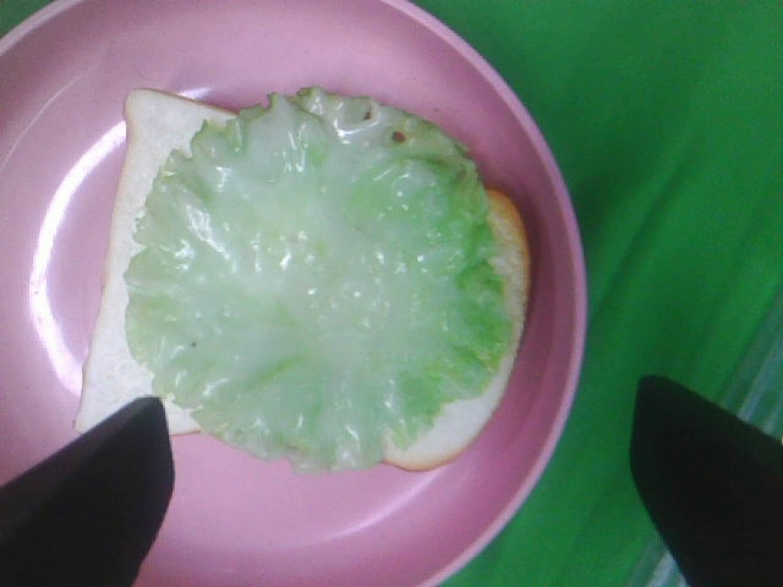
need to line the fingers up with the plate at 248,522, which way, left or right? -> Left.
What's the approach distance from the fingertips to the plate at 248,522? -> 68 mm.
